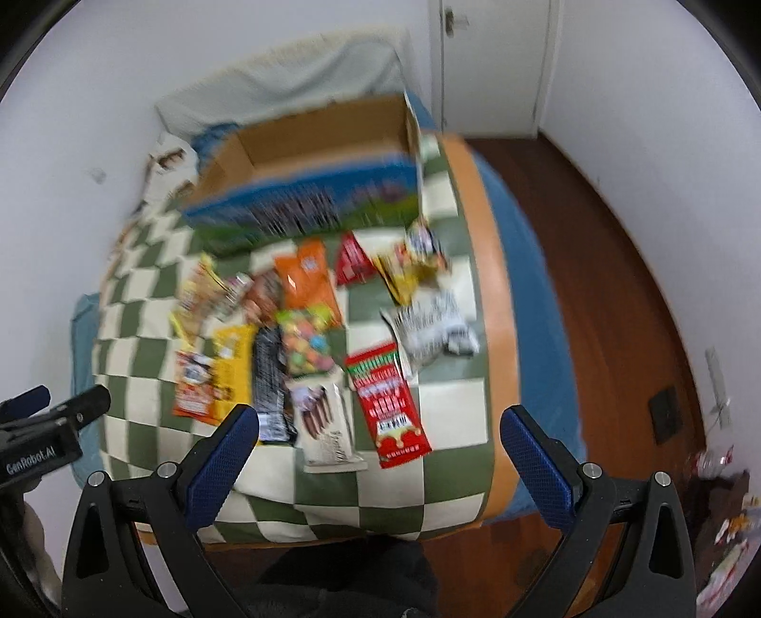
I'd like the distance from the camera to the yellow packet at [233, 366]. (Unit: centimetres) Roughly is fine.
33
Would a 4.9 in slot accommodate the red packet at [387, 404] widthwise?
Yes.
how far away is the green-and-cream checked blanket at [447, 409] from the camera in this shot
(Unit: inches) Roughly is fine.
12
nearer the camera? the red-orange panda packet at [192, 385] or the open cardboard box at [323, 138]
red-orange panda packet
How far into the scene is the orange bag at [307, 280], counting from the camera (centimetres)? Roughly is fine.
36
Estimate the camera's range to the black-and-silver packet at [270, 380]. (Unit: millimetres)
331
